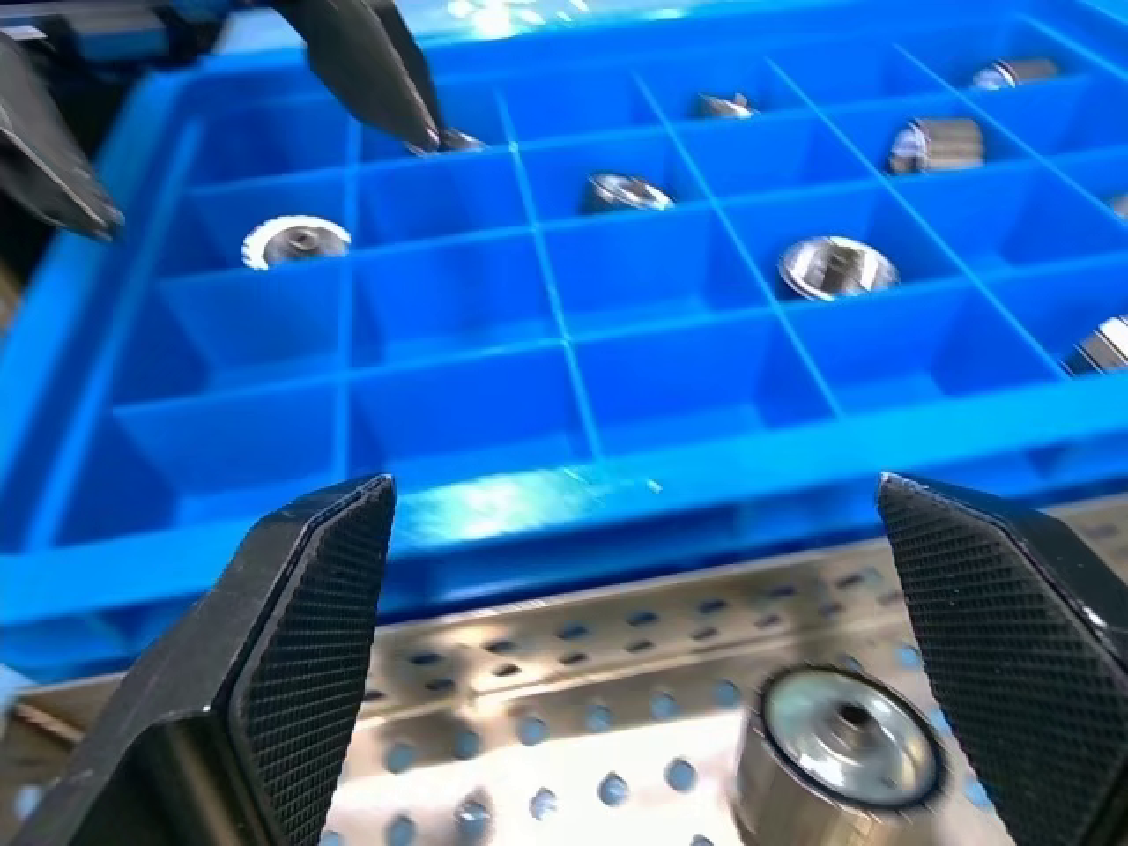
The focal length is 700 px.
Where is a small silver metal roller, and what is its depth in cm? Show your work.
Location: (829, 265)
Edge pixels: (779, 268), (896, 268)
Apparent size = 896 − 779 = 117 px
Physical size ≈ 3.3 cm
Distance = focal length × physical size ÷ apparent size = 700 × 3.3 ÷ 117 = 19.7 cm
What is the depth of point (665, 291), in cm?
22.4
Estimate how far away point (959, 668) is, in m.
0.082
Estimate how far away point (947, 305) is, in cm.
18.5
